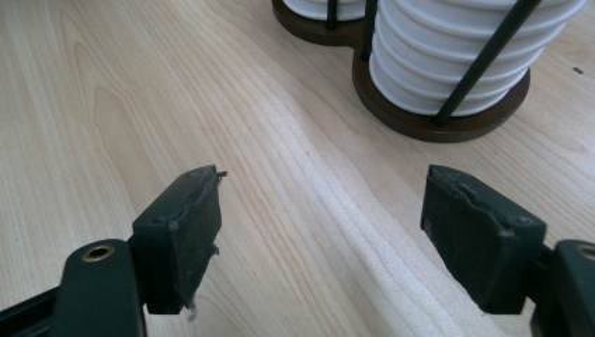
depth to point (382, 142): 7.4 inches
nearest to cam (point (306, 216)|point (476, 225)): Point (476, 225)
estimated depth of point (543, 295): 2.5 inches
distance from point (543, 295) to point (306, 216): 4.6 inches
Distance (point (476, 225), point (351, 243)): 3.7 inches
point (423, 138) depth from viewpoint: 7.1 inches
